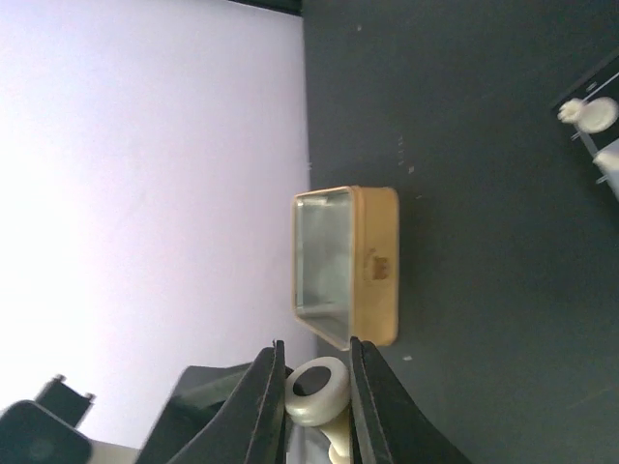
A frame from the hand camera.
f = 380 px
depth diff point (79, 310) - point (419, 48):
0.19 m
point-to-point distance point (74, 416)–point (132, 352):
0.47 m
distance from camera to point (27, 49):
0.58 m
